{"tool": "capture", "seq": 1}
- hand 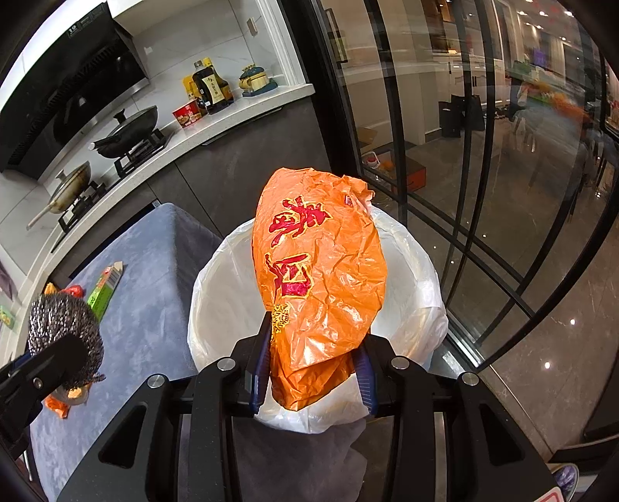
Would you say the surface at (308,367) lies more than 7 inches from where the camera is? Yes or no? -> No
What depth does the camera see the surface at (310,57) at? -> 23.4 inches
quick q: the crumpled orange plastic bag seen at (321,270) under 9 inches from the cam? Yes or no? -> Yes
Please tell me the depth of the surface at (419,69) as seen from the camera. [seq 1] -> 13.1 inches
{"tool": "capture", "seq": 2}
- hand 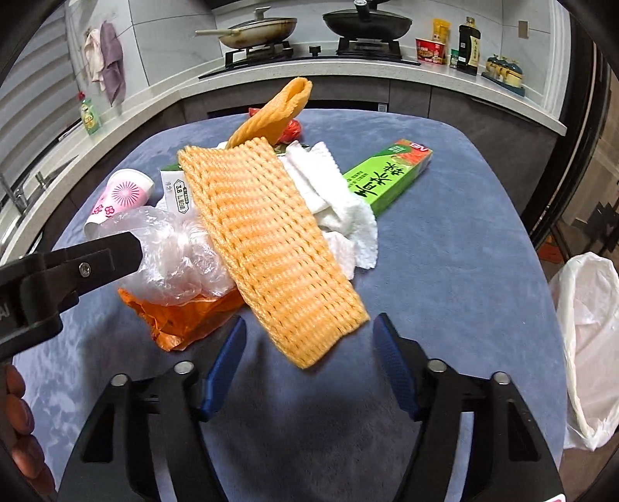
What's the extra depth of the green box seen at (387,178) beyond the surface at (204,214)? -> 3.1 inches
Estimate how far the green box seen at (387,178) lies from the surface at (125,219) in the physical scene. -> 7.6 inches
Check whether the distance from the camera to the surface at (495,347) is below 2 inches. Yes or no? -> No
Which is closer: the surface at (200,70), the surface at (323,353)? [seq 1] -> The surface at (323,353)
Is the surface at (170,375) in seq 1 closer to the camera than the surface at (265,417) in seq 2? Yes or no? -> No
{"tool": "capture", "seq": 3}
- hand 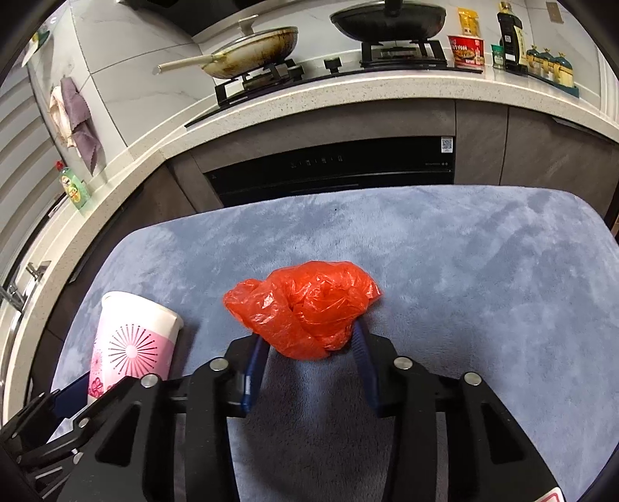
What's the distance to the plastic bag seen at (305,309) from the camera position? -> 3.9 inches
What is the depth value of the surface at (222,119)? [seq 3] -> 16.1 inches
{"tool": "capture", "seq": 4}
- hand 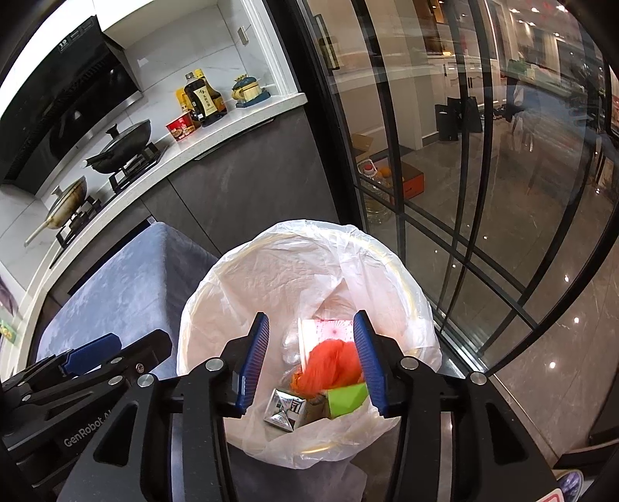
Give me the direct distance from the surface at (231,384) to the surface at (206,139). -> 29.3 inches
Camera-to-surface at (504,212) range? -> 13.1 inches
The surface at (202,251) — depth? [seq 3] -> 8.3 inches
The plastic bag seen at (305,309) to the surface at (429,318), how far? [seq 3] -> 2.8 inches
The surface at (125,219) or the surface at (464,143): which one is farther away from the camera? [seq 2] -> The surface at (464,143)
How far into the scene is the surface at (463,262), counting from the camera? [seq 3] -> 5.2 inches
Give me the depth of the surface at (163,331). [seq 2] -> 4.6 inches
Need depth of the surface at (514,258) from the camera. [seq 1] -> 15.0 inches
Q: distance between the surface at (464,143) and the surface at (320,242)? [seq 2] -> 13.2 inches
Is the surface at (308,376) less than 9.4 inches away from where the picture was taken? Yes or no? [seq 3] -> Yes
